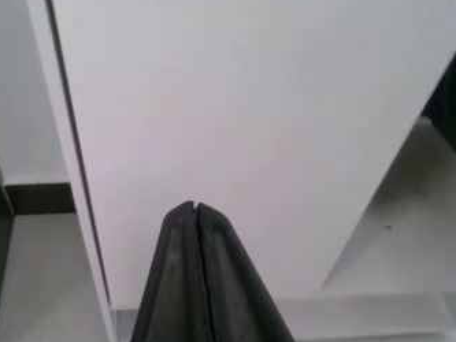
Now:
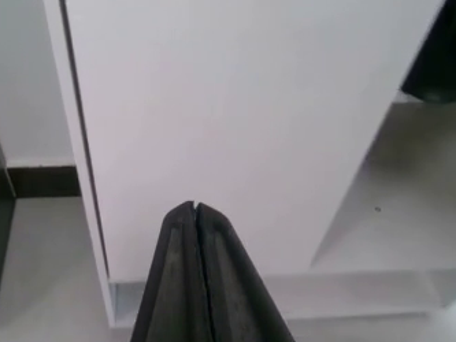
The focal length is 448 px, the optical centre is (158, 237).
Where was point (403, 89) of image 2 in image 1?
[425, 111]
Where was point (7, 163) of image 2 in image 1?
[4, 180]
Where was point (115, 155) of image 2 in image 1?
[116, 183]
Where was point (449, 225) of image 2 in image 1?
out of view
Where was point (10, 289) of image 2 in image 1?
[8, 311]
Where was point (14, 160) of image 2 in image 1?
[11, 177]
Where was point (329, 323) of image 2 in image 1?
out of view
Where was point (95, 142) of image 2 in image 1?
[94, 171]
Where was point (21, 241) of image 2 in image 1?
[19, 260]
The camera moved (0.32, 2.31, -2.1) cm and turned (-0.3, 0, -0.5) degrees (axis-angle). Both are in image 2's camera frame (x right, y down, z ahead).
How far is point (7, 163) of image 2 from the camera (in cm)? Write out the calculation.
Match in image 1: (4, 180)
Lens distortion: small
With the camera's turn undone = (4, 180) rotated by (0.3, 0, 0.5) degrees = (4, 176)
Disparity in y = 176 - 163 = 13 px
Pixels from centre = 176 - 237 = -61 px
Depth = (focal length * move down - pixels from centre * move ahead) / disparity = (448 * 2.31 - (-61) * (-2.1)) / 13 = (1034.88 - 128.1) / 13 = 906.78 / 13 = 69.8 cm
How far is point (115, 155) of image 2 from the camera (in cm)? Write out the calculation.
Match in image 1: (116, 183)
Lens distortion: small
With the camera's turn undone = (116, 183) rotated by (0.3, 0, 0.5) degrees = (116, 180)
Disparity in y = 180 - 155 = 25 px
Pixels from centre = 180 - 237 = -57 px
Depth = (focal length * move down - pixels from centre * move ahead) / disparity = (448 * 2.31 - (-57) * (-2.1)) / 25 = (1034.88 - 119.7) / 25 = 915.18 / 25 = 36.6 cm
